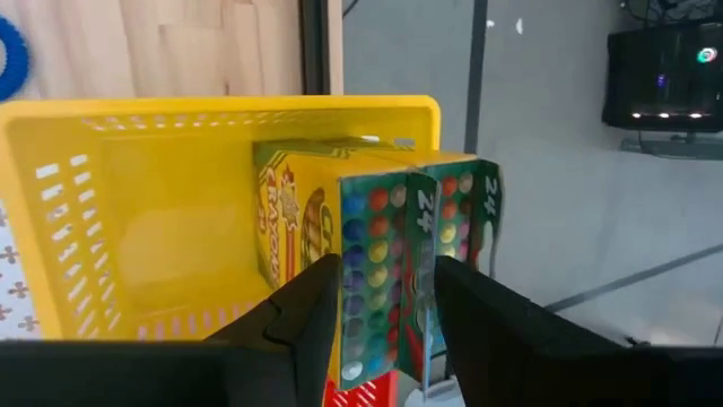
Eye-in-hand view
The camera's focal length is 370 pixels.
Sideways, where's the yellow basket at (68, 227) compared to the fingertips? 0.109 meters to the left.
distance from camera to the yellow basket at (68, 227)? 0.123 meters.
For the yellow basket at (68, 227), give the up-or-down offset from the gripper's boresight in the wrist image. 0.006 meters up.
